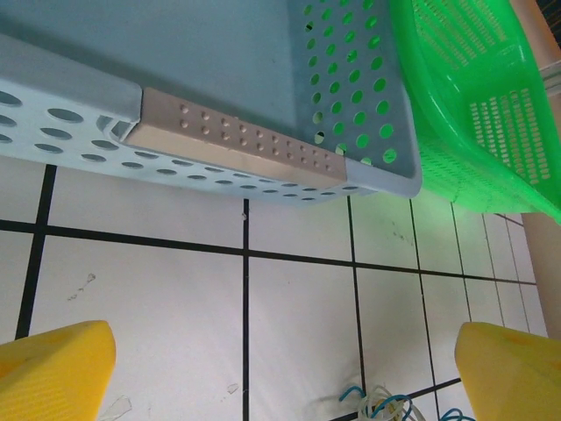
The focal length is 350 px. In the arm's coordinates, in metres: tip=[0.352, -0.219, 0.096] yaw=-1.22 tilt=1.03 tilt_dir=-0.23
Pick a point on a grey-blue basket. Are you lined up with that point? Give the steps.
Grey-blue basket: pixel (219, 53)
Spot straight below the gripper: (151, 336)
Error right in the picture ≈ 0.019 m
Error up in the picture ≈ 0.166 m
Picture right, in the arm's axes = (cos(yaw), sin(yaw)) = (cos(-1.22), sin(-1.22)) = (0.344, -0.939)
Picture up, in the arm's axes = (-sin(yaw), cos(yaw)) = (0.939, 0.344)
Move = error right * picture right + error up * picture up = 0.019 * (0.344, -0.939) + 0.166 * (0.939, 0.344) = (0.162, 0.039) m
Target = tip + move = (0.352, -0.219) + (0.162, 0.039) = (0.514, -0.180) m
Length of the move = sqrt(0.162^2 + 0.039^2) = 0.167 m
Lined up (within 0.02 m)? 0.167 >= 0.02, so no
